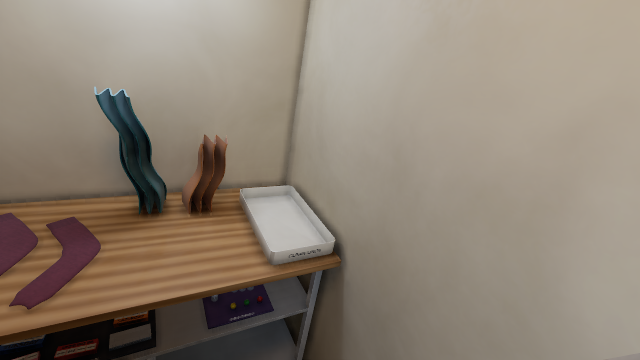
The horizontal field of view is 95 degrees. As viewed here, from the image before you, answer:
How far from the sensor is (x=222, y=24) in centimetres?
109.0

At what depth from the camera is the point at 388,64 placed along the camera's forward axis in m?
0.821

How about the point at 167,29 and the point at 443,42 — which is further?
the point at 167,29

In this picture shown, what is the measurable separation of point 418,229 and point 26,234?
1.172 m

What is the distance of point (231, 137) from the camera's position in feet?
4.258

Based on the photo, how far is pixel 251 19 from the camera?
1126 millimetres

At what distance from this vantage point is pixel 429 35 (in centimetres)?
69.6

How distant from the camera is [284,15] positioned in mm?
1172

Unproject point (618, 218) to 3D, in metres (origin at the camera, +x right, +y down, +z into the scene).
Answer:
(0.431, 0.056, 0.426)

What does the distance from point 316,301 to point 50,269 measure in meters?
0.917

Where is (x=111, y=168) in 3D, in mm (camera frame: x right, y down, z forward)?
(-803, -44, 1138)

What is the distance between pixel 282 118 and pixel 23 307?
3.397 feet

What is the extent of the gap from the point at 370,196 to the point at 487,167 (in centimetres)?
38.4

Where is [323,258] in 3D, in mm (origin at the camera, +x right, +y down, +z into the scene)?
(13, 283, 1065)

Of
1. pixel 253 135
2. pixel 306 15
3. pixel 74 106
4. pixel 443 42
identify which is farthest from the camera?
pixel 253 135

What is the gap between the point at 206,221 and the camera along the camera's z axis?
44.91 inches

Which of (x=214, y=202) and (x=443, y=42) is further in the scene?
(x=214, y=202)

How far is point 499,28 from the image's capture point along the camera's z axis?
556 millimetres

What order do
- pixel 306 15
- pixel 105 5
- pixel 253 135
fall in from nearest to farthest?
pixel 105 5 → pixel 306 15 → pixel 253 135

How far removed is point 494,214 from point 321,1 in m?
0.975

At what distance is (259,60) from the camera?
3.956ft

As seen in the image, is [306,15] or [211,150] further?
[306,15]

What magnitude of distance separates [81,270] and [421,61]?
1.079m
